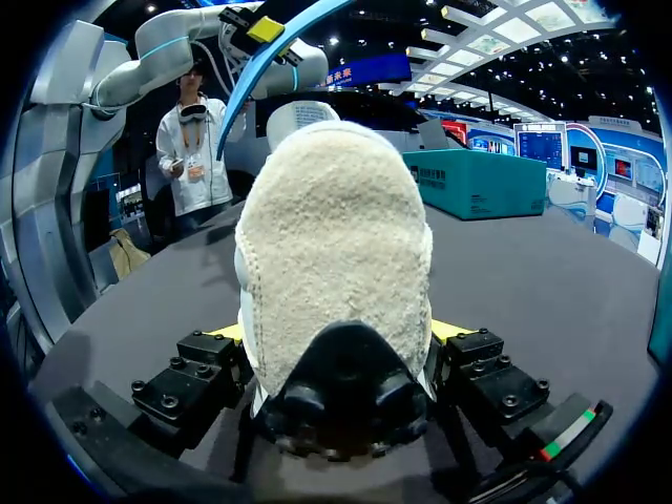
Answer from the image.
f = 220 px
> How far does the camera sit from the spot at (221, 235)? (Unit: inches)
16.1
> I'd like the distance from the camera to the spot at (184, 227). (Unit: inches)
39.3
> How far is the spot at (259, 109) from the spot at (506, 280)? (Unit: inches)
114.9
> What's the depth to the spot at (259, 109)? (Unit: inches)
89.5
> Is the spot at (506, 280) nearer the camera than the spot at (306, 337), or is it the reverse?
spot at (306, 337)
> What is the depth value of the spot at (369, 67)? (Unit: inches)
157.5
